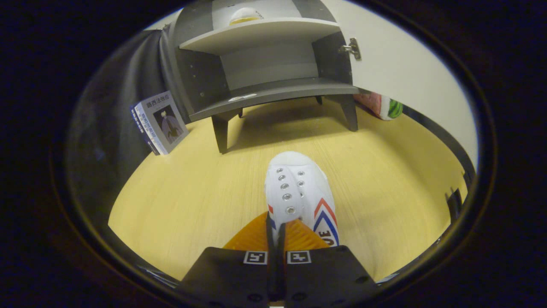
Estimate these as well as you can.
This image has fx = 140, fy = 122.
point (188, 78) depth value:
20.0 cm
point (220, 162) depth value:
31.5 cm
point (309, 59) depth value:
36.5 cm
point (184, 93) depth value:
20.4 cm
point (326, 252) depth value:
6.4 cm
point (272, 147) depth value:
31.5 cm
